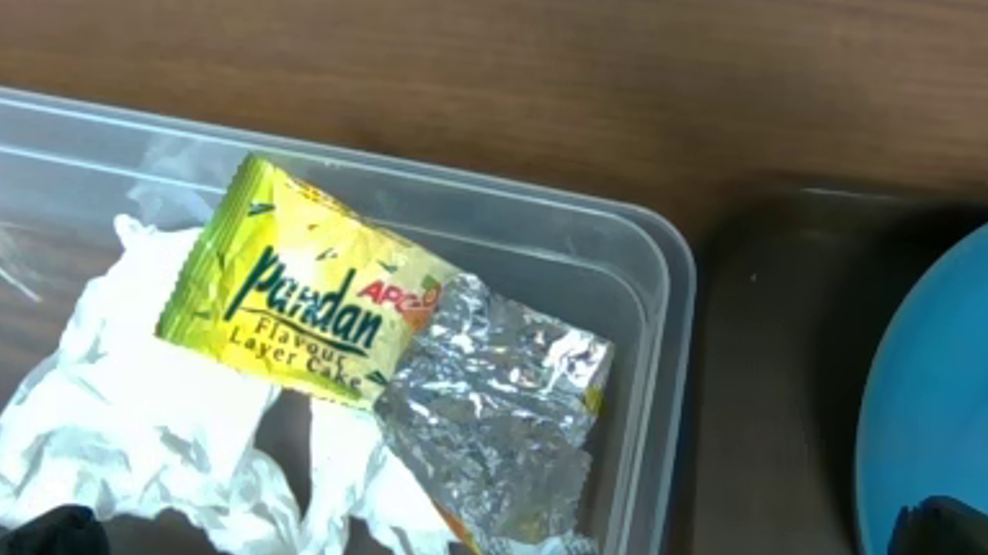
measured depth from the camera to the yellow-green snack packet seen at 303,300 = 24.1 centimeters.
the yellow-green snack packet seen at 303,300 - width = 6.3 centimeters.
